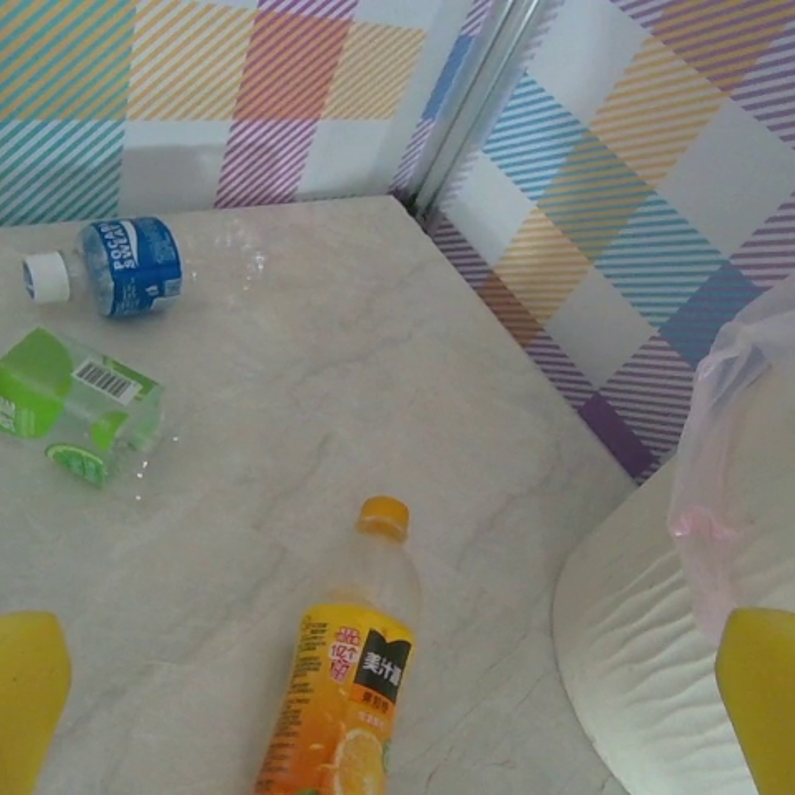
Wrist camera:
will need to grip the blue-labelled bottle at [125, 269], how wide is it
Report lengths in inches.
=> 2.4 in
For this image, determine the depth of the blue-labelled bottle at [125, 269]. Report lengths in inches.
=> 16.3 in
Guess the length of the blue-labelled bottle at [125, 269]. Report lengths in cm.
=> 9.6 cm
